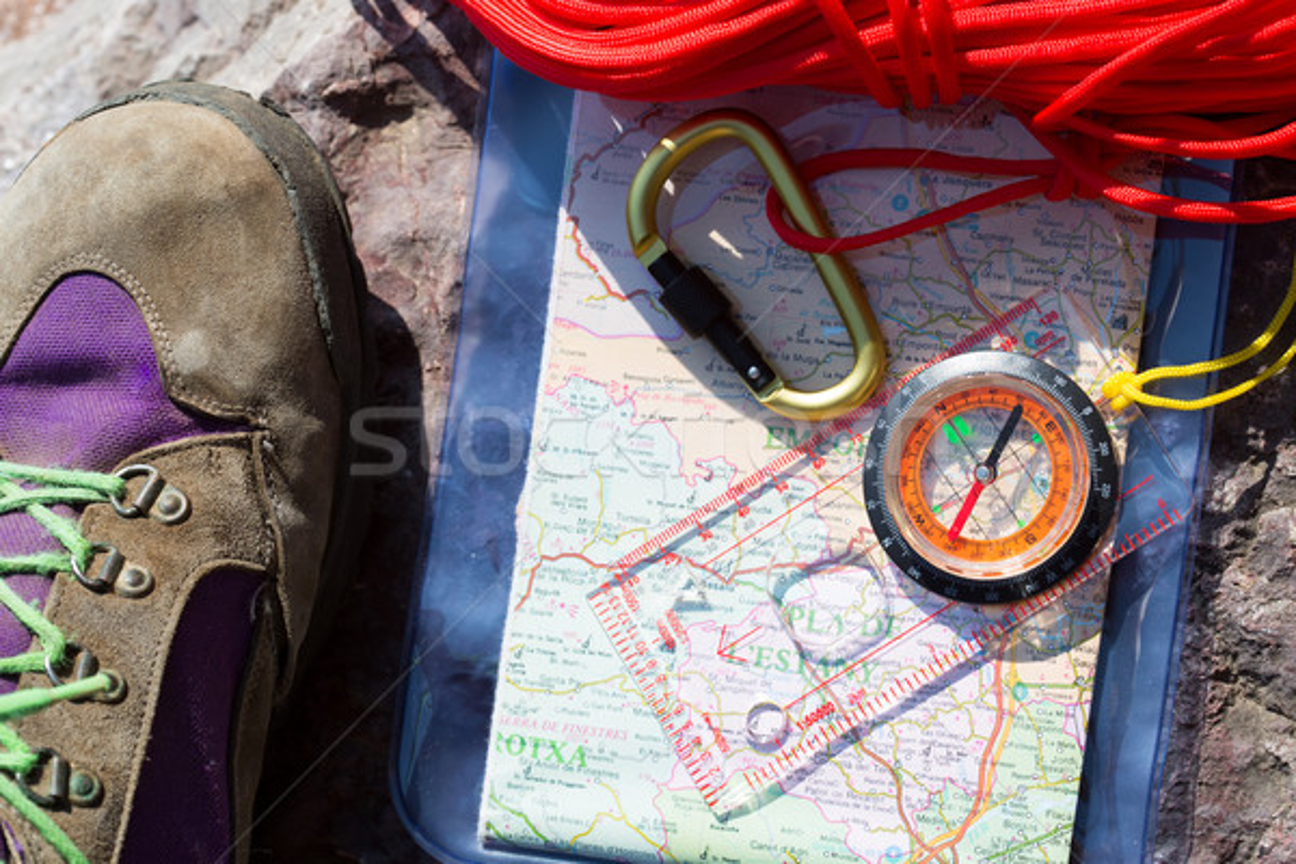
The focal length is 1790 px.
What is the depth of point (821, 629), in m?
0.42
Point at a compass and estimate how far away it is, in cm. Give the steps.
Pixel: (990, 478)
Edge pixels: (869, 515), (1111, 439)
Span in pixels = √((1111 - 869)² + (515 - 439)²) = 254 px
True span ≈ 5.9 cm
Distance = focal length × true span / span in pixels = 1790 × 5.9 / 254 = 41.6 cm
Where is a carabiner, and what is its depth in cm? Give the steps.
Pixel: (711, 299)
Edge pixels: (666, 137), (843, 413)
Span in pixels = √((843 - 666)² + (413 - 137)²) = 328 px
True span ≈ 7.6 cm
Distance = focal length × true span / span in pixels = 1790 × 7.6 / 328 = 41.5 cm
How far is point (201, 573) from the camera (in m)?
0.40
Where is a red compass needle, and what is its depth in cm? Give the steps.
Pixel: (986, 471)
Edge pixels: (951, 541), (1020, 405)
Span in pixels = √((1020 - 951)² + (541 - 405)²) = 153 px
True span ≈ 3.5 cm
Distance = focal length × true span / span in pixels = 1790 × 3.5 / 153 = 40.9 cm
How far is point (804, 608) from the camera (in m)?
0.42
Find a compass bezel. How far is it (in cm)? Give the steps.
Pixel: (1040, 389)
Edge pixels: (865, 506), (1113, 448)
Span in pixels = √((1113 - 865)² + (506 - 448)²) = 255 px
True span ≈ 5.8 cm
Distance = focal length × true span / span in pixels = 1790 × 5.8 / 255 = 40.7 cm
